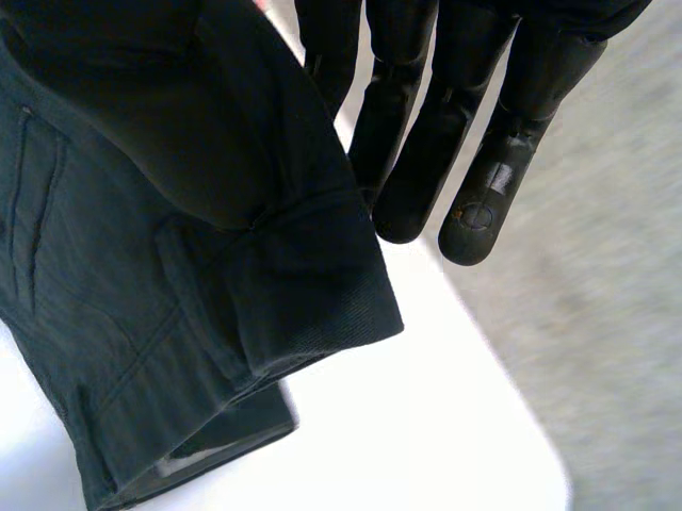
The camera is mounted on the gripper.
i need the depth for point (642, 19)
Report lengths in millimetres.
538 mm.

What distance separates point (353, 110) from the camera, in millimetres?
811 mm.

Quick check: how far is point (436, 235) from point (550, 393), in millimetres?
319 mm.

Depth-wise, how much farther is point (348, 446) than point (256, 456), in millimetres?
67 mm.

Please tell me the depth of point (305, 421) as seen from the camera. Report lengths in millimetres.
393 mm.

please estimate depth for point (436, 235)
Report lengths in millimetres.
751 mm.

what is distance between point (642, 19) and point (353, 110)
Report lengths in millimetres.
455 mm.

Point (550, 393) is how far from the camera, in millimetres?
679 mm.

